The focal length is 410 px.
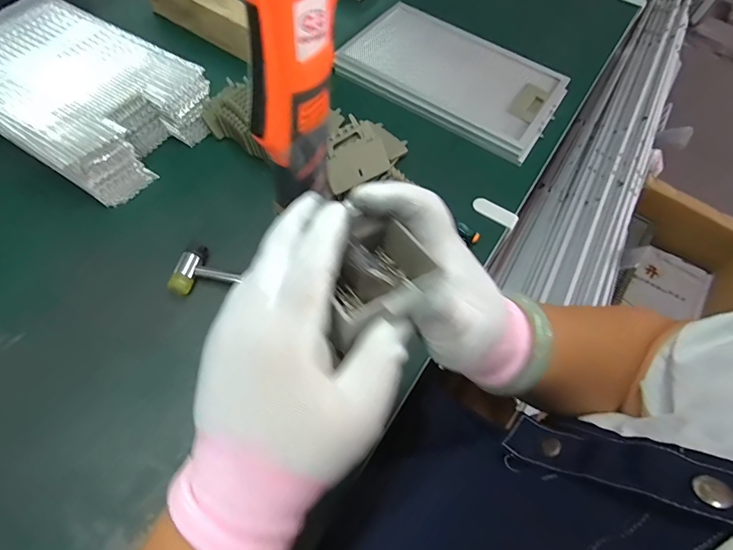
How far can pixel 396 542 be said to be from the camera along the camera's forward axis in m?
0.326

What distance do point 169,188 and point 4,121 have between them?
189 mm

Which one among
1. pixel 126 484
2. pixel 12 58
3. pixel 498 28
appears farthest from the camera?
pixel 498 28

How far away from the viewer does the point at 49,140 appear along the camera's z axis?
453mm

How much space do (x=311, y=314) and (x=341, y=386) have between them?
35 millimetres

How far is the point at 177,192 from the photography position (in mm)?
540

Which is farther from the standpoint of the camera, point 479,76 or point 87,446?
point 479,76

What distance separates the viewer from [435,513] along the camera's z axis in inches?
13.37

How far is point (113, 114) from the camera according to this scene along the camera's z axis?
1.656ft

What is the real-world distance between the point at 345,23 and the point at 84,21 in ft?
1.468

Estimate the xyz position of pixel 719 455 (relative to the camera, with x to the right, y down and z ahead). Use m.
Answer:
(0.167, 0.085, 0.200)

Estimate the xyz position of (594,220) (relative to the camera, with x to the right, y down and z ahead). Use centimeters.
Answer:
(39.2, -9.5, 70.4)

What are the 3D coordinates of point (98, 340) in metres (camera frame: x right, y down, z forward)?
(-0.297, 0.072, 0.446)

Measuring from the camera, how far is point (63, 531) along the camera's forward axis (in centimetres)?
35.7

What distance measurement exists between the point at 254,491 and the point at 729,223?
105.3cm

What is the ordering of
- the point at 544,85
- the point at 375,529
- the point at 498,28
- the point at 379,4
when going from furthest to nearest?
the point at 498,28 > the point at 379,4 > the point at 544,85 > the point at 375,529

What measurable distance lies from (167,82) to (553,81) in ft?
1.888

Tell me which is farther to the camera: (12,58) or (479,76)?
(479,76)

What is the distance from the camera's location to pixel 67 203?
48.9cm

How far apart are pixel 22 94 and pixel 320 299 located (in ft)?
1.823

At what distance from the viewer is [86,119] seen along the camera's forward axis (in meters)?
0.477

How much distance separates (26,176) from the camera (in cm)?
49.3
